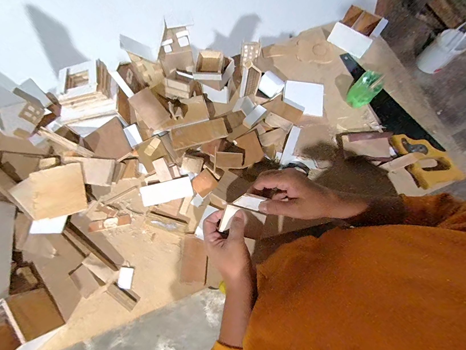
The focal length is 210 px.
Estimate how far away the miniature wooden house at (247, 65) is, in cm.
51.9
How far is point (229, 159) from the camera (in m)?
0.48
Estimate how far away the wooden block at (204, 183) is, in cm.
48.0
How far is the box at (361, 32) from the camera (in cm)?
58.9
